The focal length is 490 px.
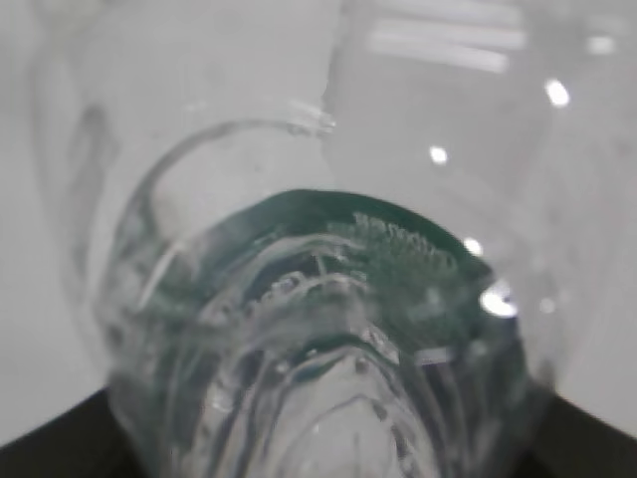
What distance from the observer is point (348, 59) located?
34.0 cm

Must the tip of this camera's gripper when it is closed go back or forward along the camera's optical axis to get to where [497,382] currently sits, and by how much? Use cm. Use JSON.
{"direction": "back", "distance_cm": 4.0}

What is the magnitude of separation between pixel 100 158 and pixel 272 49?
0.14m

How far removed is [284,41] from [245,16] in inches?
1.28

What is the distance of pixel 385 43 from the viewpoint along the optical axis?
34.3cm

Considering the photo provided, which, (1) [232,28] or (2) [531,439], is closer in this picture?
(2) [531,439]

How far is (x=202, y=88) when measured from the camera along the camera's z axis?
0.33 meters

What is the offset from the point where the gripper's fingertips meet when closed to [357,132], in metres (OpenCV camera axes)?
(0.026, -0.084, 0.205)

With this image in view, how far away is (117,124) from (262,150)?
9.9 centimetres

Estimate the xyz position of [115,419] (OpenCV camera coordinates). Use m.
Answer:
(-0.030, 0.029, 0.072)

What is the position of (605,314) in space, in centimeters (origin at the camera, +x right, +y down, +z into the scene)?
(18.0, 5.9, 31.1)

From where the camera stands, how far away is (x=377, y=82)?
337mm

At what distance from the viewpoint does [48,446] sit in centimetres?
6.5

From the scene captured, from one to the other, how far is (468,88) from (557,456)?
31.0 cm

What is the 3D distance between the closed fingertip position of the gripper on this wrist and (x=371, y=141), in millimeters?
221

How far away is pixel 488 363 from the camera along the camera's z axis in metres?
0.09

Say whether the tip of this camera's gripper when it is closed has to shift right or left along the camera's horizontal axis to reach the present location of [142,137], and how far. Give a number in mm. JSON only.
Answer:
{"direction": "left", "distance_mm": 116}

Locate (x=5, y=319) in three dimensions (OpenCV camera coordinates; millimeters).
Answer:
(-202, 63, 315)

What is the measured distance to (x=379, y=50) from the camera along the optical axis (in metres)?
0.34

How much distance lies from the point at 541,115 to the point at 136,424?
1.089 feet

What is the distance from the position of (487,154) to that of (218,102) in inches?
7.29

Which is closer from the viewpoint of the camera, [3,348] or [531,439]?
[531,439]

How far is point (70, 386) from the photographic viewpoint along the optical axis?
352mm

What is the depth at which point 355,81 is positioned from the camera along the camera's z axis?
337 millimetres
